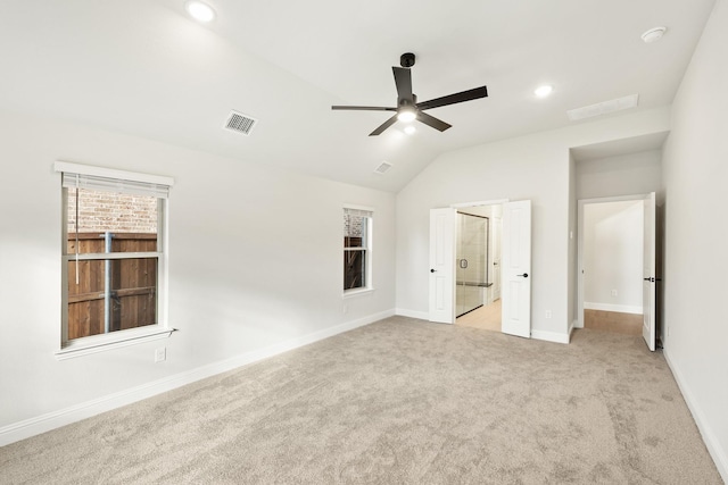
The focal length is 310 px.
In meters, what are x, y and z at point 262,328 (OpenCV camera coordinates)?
(-1.22, 1.04, 3.75)

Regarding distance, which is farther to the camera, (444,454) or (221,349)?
(221,349)

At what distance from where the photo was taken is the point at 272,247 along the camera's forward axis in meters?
3.90

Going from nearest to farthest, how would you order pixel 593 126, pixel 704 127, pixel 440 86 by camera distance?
1. pixel 704 127
2. pixel 440 86
3. pixel 593 126

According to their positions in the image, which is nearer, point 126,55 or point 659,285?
point 126,55

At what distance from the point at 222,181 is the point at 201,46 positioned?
1363 millimetres

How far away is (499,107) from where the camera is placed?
3676 millimetres

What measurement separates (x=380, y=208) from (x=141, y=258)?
145 inches

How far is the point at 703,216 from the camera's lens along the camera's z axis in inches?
90.4

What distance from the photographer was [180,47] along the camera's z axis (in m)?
2.29

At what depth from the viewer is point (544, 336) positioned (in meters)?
4.45

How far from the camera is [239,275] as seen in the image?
354cm

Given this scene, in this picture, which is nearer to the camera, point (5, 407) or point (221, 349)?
point (5, 407)

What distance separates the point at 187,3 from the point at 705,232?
12.8 ft

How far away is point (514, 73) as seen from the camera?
2945mm

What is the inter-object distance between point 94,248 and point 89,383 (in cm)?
111

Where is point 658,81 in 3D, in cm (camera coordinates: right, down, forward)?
(291, -160, 309)

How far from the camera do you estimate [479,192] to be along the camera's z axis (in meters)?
5.07

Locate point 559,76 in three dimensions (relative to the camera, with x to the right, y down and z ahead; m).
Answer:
(1.88, -1.60, 3.01)

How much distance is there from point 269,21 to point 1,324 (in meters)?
2.86

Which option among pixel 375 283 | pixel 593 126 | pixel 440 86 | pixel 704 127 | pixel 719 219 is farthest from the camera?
pixel 375 283

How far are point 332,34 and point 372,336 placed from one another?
375 cm

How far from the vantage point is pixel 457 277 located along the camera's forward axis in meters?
5.81
